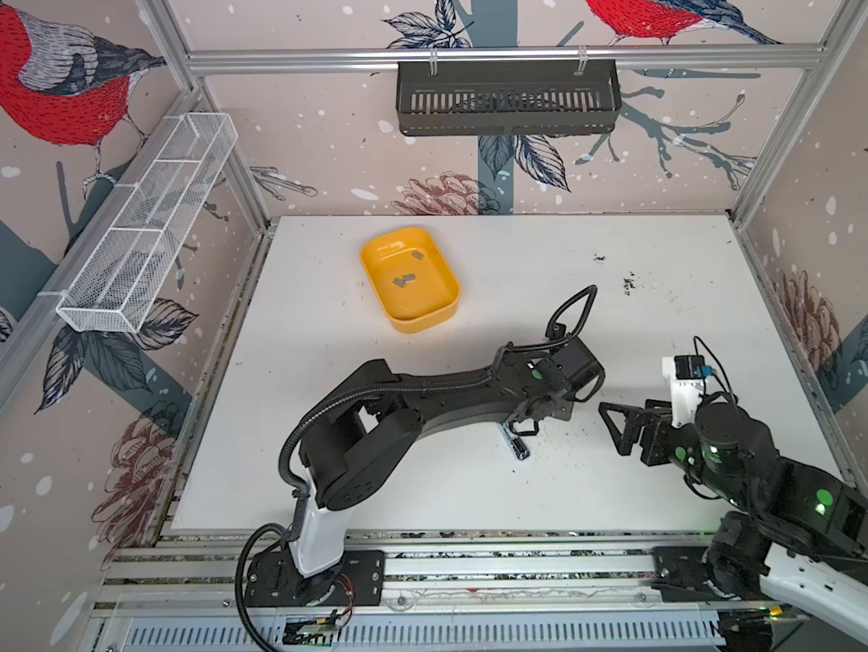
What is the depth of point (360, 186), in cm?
120.9
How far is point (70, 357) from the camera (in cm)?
70.8
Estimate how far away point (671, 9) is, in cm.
90.7
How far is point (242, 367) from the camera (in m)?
0.985
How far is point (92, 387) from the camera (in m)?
0.746
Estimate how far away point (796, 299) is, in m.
1.061
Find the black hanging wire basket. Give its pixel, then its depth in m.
(457, 97), 1.080 m
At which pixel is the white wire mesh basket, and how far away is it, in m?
(147, 211), 0.813 m
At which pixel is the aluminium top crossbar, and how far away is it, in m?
(193, 54), 0.938 m
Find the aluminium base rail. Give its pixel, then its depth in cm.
(531, 591), 73.8 cm
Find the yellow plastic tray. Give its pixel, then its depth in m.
(417, 289), 1.102 m
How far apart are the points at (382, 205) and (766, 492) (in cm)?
98.4
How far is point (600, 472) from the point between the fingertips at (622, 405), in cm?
18.0
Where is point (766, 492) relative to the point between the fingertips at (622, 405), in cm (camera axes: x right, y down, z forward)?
9.0, 3.1, -21.1
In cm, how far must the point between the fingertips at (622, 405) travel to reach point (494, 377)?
25.4
